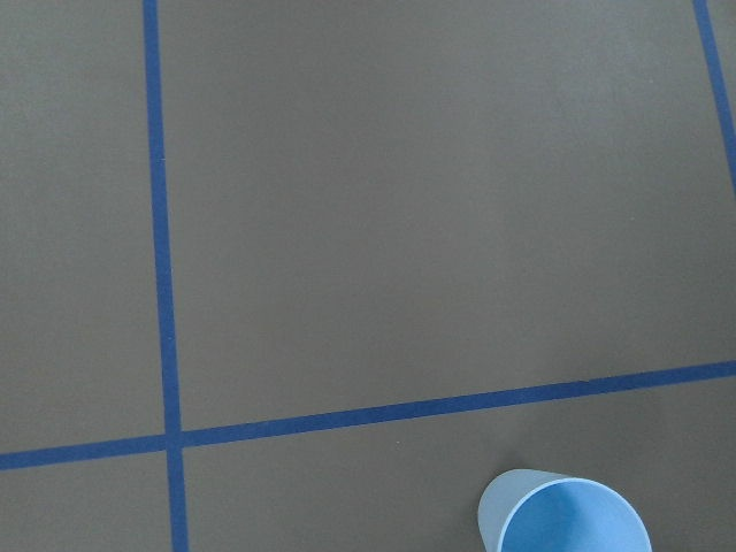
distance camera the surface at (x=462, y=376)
35.6 cm
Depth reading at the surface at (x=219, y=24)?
38.0 cm
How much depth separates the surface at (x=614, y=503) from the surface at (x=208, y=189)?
7.1 cm
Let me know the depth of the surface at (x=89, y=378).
34.6 cm
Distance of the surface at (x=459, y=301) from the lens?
36.2 cm
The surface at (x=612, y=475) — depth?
35.1 cm
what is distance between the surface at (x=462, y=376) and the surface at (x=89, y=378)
24.4 cm
